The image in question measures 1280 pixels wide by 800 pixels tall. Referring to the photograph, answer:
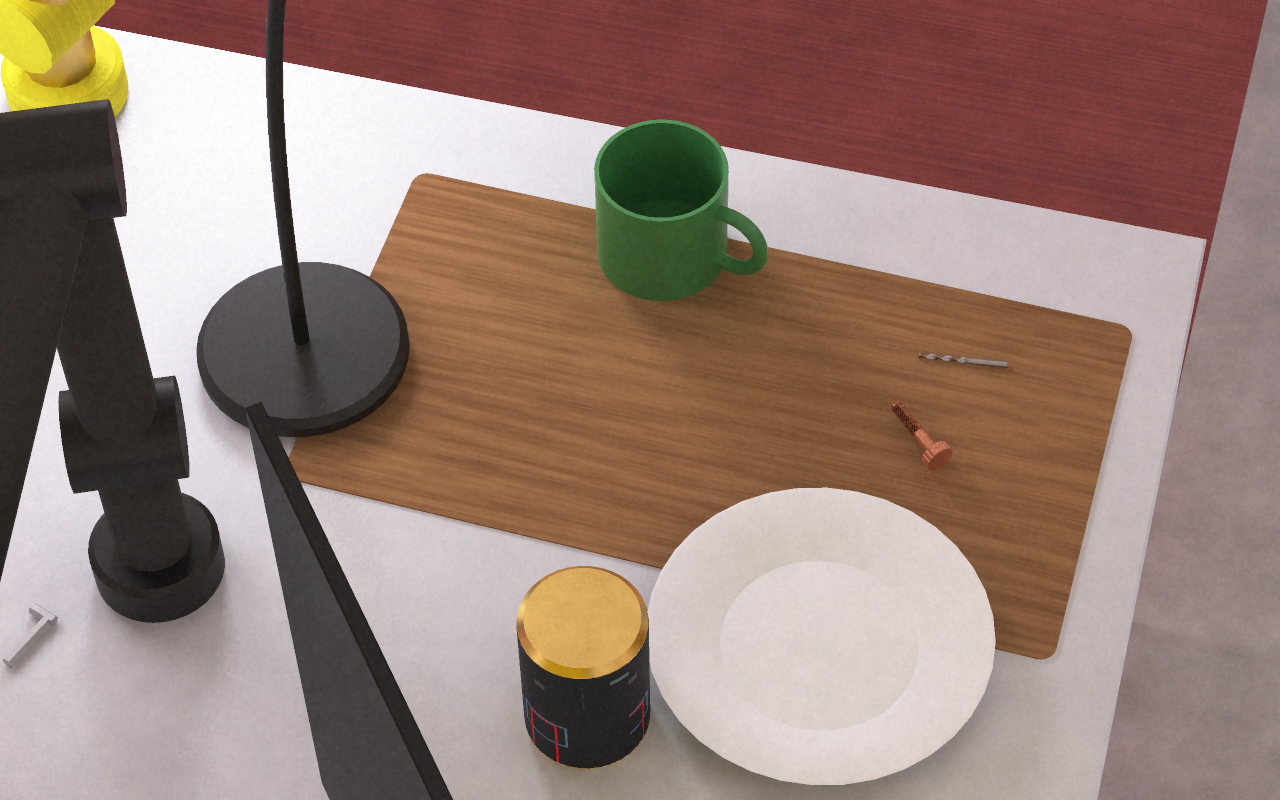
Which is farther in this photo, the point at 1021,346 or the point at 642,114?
the point at 642,114

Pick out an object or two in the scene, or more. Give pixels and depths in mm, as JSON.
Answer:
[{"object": "bolt", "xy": [931, 448], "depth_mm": 1791}, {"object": "plate", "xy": [820, 636], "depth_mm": 1727}]

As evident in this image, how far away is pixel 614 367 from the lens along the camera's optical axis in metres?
1.853

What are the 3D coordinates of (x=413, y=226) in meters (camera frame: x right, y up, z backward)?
(-0.151, 0.116, -1.925)

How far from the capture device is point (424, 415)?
183.2 cm

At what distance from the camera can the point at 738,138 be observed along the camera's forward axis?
2.320 m

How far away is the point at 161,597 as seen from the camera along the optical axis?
1719 millimetres

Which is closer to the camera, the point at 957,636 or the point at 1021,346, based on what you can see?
the point at 957,636

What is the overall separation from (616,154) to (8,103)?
43.3 centimetres

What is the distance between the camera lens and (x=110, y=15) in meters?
2.405

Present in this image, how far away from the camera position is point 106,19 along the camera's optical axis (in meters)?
2.411

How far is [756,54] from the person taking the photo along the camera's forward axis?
223.7 cm

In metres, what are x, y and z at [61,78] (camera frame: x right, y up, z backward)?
(-0.391, 0.217, -1.951)

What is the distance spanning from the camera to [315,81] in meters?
2.006

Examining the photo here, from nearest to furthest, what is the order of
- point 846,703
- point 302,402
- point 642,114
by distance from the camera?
point 846,703
point 302,402
point 642,114

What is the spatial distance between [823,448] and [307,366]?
33.1 centimetres

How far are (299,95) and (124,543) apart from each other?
0.421m

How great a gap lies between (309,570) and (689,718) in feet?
1.461
